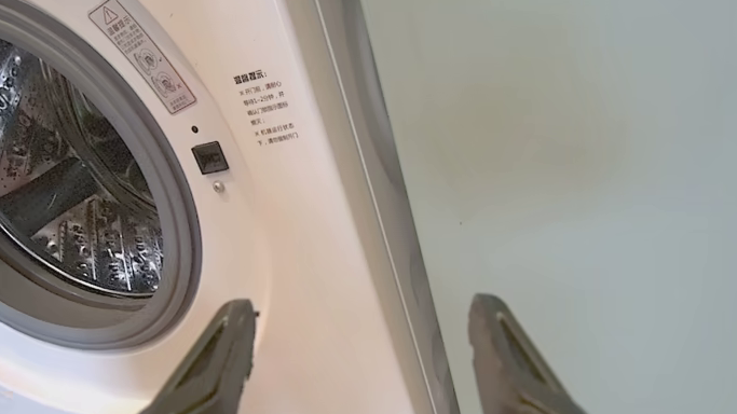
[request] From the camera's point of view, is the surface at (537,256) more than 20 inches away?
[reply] No.
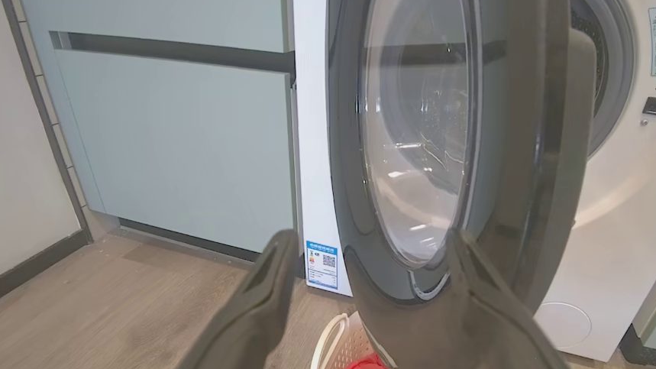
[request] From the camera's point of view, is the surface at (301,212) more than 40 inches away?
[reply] No.
